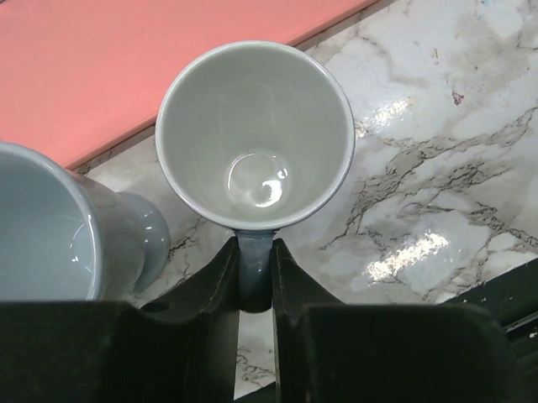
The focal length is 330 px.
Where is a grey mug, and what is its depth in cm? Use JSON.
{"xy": [255, 139], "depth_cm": 15.5}
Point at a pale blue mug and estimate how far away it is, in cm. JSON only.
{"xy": [50, 227], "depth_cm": 17.2}
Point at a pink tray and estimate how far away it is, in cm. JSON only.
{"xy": [100, 59], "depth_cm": 21.3}
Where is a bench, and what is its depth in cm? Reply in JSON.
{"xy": [437, 168], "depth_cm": 20.2}
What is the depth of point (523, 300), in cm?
19.4
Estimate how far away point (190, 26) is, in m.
0.21
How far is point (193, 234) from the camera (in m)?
0.21
